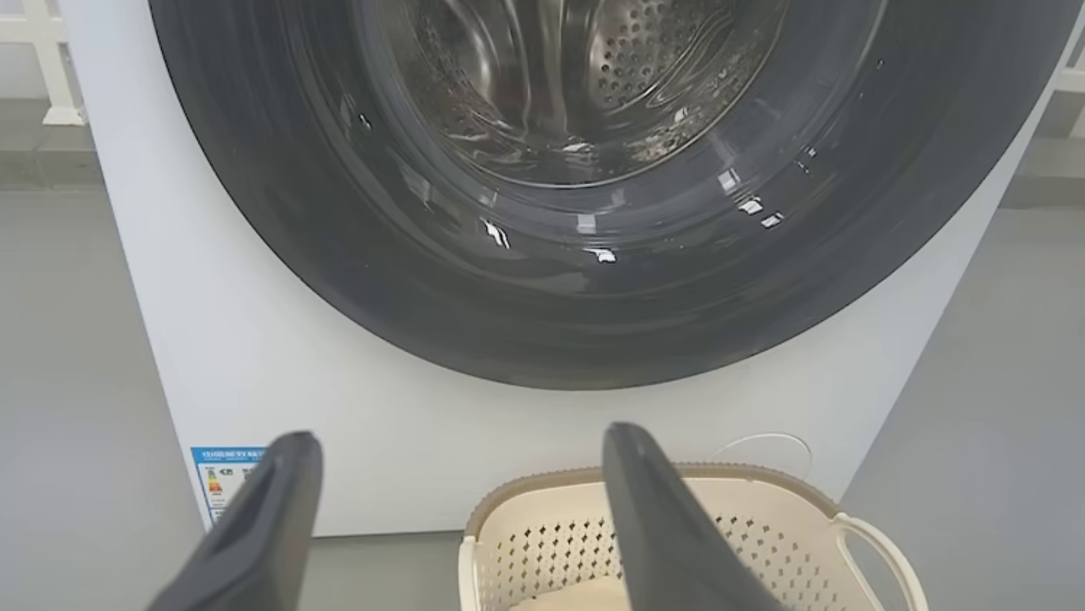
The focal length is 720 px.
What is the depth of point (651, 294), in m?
0.451
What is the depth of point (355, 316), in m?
0.433
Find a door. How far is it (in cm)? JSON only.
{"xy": [252, 149], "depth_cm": 36.9}
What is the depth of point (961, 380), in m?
0.877
